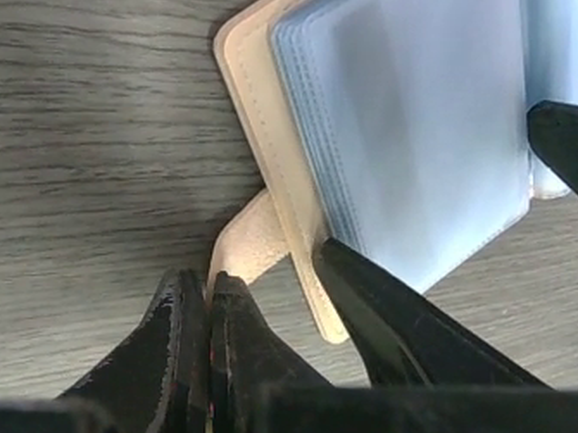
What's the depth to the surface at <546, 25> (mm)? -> 174 millimetres
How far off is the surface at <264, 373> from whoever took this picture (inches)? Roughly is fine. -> 4 inches
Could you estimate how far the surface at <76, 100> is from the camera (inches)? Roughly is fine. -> 5 inches
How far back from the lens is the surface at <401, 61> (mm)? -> 150 millimetres
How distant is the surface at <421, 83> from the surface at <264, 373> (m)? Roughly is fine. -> 0.09 metres
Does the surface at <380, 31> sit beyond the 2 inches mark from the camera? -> yep
